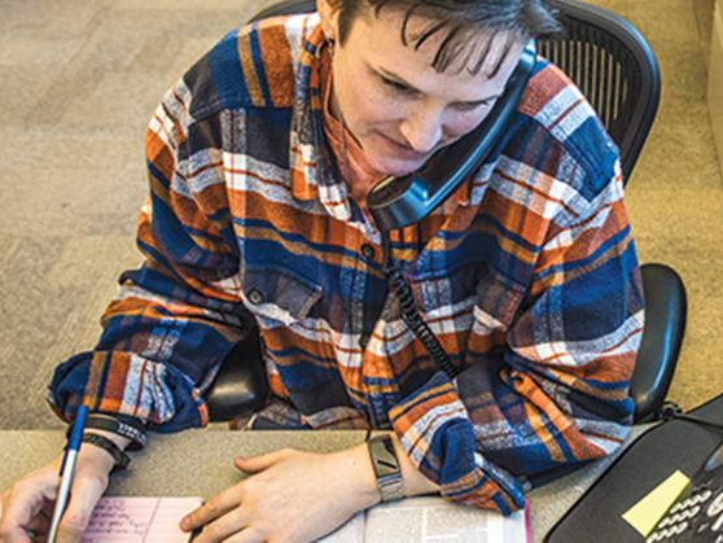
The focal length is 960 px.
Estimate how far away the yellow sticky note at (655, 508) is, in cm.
89.1
